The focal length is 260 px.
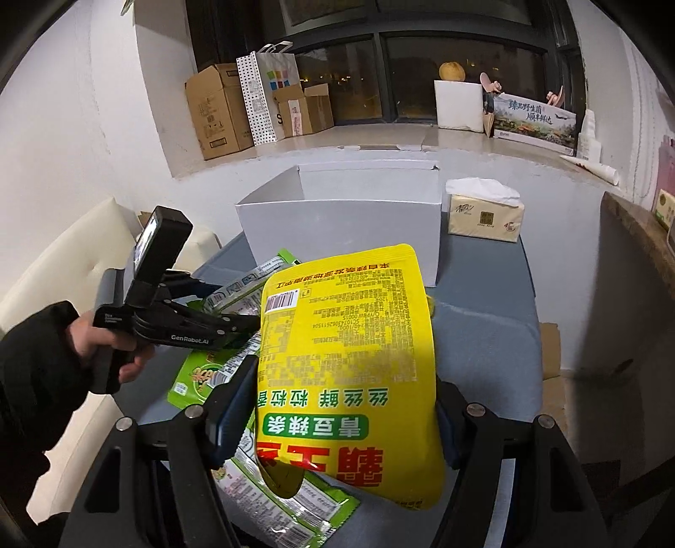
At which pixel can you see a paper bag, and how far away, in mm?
[261, 92], 718 mm

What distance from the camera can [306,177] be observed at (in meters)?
0.497

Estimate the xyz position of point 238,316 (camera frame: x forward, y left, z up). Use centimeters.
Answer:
(25.5, 9.7, -2.6)

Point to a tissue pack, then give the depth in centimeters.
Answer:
(485, 215), 36.6 centimeters

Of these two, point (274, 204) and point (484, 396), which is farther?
point (274, 204)

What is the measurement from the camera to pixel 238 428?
0.260ft

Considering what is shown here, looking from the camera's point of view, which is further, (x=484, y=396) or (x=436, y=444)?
(x=484, y=396)

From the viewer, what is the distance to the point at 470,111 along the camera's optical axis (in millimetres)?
606

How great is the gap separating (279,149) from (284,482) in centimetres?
79.7

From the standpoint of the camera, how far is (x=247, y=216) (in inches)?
13.95

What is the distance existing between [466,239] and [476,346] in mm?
226

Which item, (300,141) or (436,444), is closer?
(436,444)

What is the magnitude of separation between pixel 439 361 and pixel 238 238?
18.19 inches

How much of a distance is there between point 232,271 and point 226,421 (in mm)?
397

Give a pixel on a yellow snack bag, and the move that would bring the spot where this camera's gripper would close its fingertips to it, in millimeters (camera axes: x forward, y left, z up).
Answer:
(346, 358), offset (-31, -4, 11)

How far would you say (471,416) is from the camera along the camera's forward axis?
69mm

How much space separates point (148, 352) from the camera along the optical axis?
208mm

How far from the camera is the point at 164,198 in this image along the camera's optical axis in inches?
36.03

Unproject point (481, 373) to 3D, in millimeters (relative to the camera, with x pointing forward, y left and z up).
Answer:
(223, -152, -83)

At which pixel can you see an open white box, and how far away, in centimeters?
(337, 219), 30.7 centimeters

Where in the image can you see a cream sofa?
(64, 261)

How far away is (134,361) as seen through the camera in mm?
204
